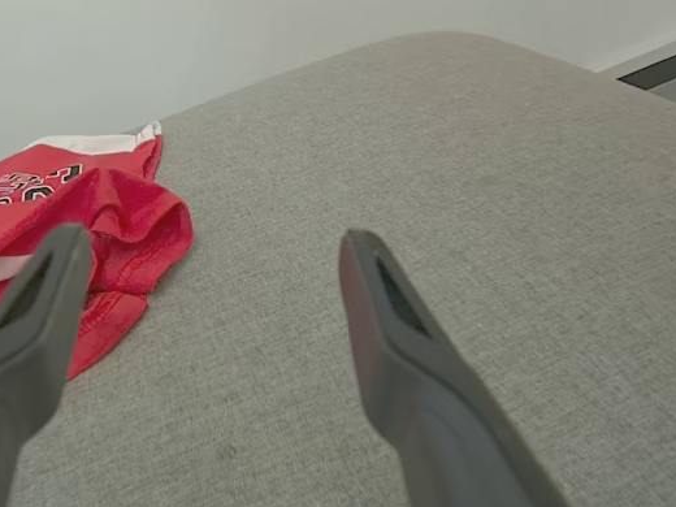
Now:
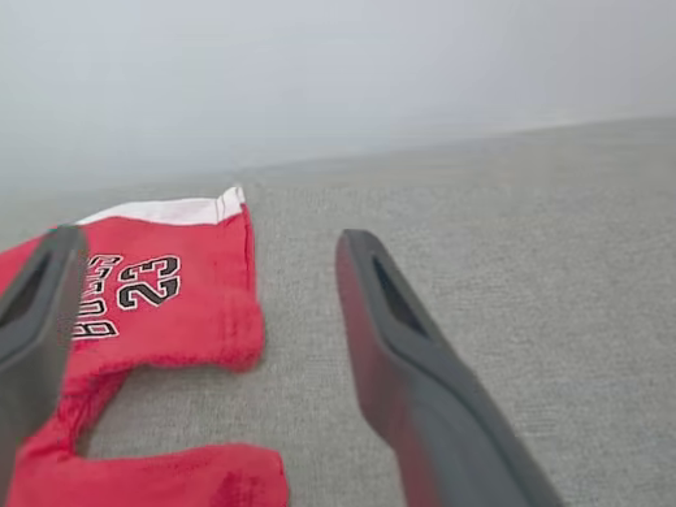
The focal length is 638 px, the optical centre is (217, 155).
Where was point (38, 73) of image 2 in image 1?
out of view
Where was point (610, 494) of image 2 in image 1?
[306, 296]
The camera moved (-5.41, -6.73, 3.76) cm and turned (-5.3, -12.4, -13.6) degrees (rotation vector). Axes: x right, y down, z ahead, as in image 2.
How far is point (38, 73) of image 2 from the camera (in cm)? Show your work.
Match in image 1: out of view, so can't triangulate
Estimated depth ≈ 64.5 cm
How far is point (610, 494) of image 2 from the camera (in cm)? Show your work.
Match in image 1: (306, 296)
Lens distortion: too large to triangulate
Estimated depth ≈ 21.0 cm
